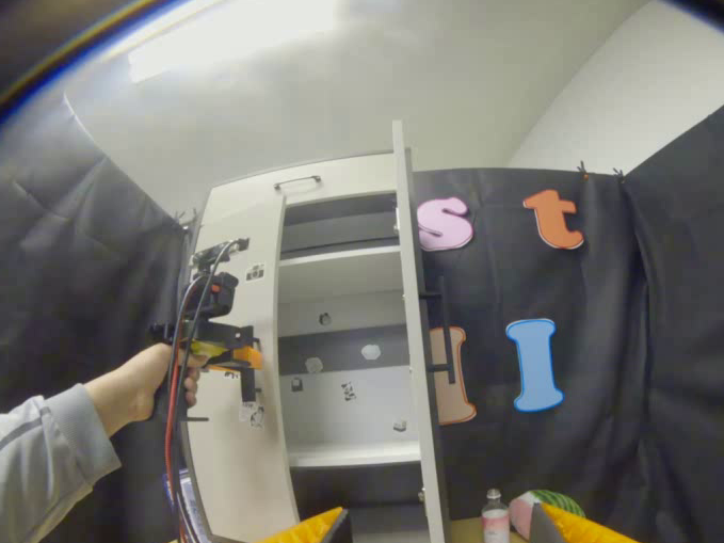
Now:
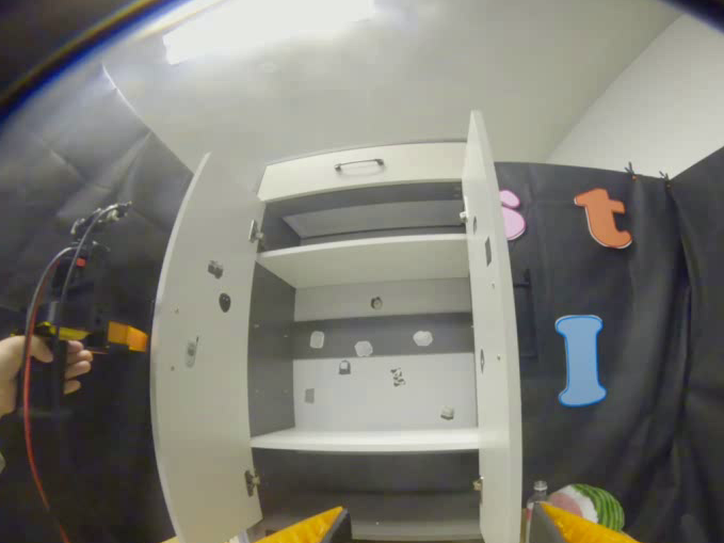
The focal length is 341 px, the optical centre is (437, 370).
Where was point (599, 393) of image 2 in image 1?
[556, 396]
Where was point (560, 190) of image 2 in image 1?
[509, 194]
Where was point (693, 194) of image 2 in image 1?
[648, 188]
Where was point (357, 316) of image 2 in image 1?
[307, 333]
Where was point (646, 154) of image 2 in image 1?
[601, 152]
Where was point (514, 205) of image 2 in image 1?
[461, 212]
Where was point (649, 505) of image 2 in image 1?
[619, 507]
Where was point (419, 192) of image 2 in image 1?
[357, 206]
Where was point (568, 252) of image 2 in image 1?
[518, 256]
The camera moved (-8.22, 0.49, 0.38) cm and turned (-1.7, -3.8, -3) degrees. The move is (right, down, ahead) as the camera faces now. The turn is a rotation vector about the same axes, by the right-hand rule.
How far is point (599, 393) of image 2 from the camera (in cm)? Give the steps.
In image 1: (556, 396)
Lens distortion: too large to triangulate
Estimated depth ≈ 105.1 cm
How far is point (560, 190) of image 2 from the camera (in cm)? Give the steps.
In image 1: (509, 194)
Lens distortion: too large to triangulate
Estimated depth ≈ 106.7 cm
